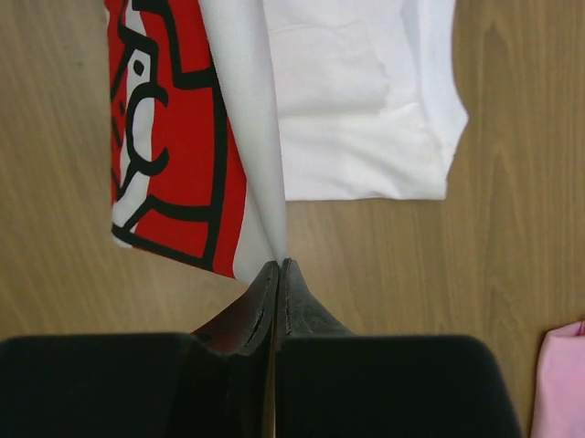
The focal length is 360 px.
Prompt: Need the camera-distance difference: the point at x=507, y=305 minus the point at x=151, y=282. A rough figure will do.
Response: ~69 mm

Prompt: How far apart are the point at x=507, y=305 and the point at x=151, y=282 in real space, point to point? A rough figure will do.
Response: ~353 mm

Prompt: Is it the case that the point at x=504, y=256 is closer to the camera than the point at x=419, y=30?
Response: no

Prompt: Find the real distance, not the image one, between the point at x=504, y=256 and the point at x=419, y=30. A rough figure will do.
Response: ~230 mm

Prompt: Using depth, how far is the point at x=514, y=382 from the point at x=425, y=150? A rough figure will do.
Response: ~295 mm

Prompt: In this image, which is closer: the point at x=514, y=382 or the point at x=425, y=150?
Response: the point at x=425, y=150

